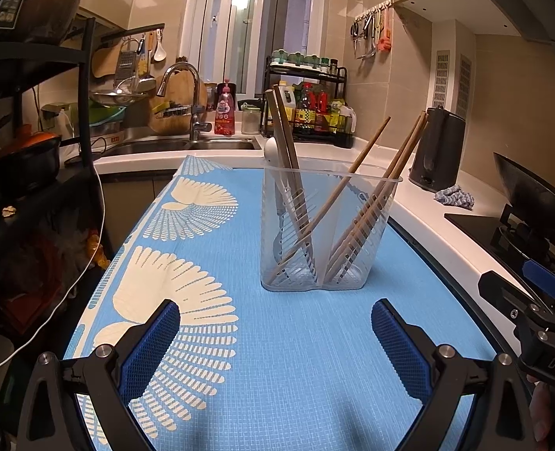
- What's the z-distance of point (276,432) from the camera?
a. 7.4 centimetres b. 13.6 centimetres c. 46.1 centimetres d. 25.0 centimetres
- b
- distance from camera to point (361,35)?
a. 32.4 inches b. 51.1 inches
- a
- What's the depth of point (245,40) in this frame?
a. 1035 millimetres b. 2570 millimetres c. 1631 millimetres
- a
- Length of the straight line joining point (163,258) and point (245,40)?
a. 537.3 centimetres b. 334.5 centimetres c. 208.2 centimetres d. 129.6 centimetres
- d
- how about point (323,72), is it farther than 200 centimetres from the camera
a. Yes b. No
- b
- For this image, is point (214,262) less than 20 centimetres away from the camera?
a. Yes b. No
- b
